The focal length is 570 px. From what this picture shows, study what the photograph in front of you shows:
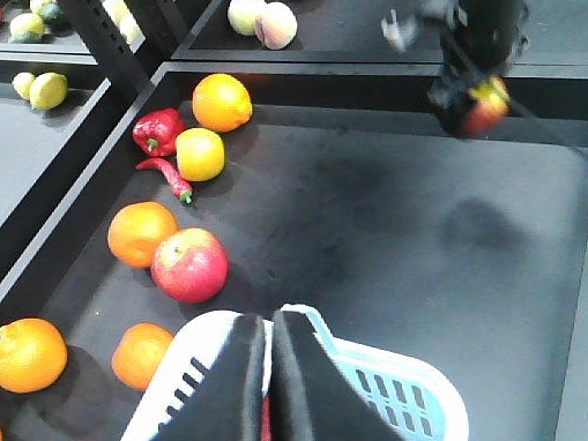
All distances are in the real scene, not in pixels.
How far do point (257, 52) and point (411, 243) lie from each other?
444 millimetres

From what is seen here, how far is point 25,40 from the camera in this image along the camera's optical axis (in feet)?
4.286

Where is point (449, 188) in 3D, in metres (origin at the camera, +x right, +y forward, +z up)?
(0.202, 0.745, 0.041)

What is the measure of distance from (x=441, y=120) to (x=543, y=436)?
0.335 m

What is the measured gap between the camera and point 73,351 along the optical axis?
77.5 cm

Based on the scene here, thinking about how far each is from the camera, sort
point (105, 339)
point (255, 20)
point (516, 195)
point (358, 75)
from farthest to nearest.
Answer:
1. point (255, 20)
2. point (358, 75)
3. point (105, 339)
4. point (516, 195)

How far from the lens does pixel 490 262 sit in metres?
0.665

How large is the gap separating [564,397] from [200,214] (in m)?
0.545

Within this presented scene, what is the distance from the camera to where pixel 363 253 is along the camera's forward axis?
2.382 feet

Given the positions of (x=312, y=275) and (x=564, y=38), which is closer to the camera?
(x=312, y=275)

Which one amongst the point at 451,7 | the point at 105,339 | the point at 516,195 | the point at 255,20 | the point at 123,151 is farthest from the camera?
the point at 255,20

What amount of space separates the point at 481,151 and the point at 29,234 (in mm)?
713

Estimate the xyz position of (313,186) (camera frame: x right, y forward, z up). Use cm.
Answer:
(2.9, 82.2, 4.9)

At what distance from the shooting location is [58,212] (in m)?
0.848

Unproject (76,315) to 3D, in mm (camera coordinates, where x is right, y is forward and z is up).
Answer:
(-314, 812, -138)

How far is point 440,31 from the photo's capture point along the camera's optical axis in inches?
22.68

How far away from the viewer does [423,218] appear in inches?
28.71

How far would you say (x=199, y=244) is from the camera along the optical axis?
712mm

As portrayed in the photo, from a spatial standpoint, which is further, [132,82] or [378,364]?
[132,82]

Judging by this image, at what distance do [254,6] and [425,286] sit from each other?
658 mm

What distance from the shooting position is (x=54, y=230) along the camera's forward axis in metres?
0.833

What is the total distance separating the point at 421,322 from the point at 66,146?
0.664 metres
